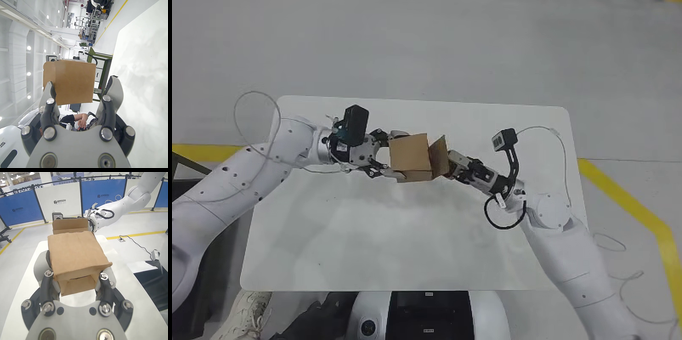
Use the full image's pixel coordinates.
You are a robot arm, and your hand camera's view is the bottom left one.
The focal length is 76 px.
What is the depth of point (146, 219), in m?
2.32
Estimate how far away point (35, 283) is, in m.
0.39
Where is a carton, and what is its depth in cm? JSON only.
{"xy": [75, 254], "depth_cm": 9.5}
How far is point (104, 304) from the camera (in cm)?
6.0
